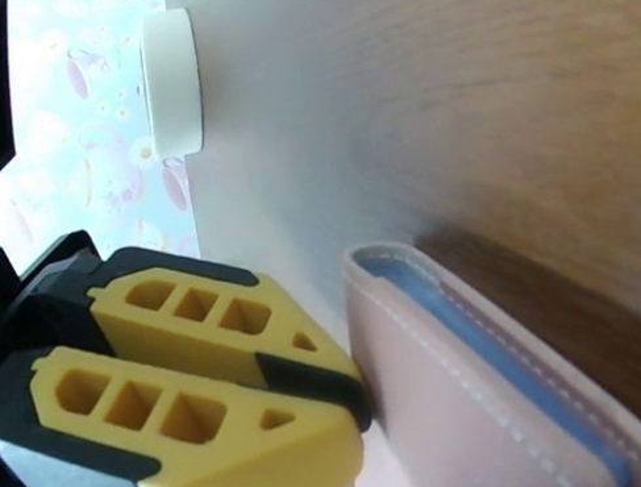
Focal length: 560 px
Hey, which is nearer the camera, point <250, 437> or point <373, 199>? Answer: Point <250, 437>.
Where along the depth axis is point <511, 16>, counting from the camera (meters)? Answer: 0.065 m.
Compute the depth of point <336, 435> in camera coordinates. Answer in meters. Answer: 0.092 m.
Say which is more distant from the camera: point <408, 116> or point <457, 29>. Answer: Point <408, 116>.
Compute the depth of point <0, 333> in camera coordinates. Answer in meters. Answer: 0.110 m.
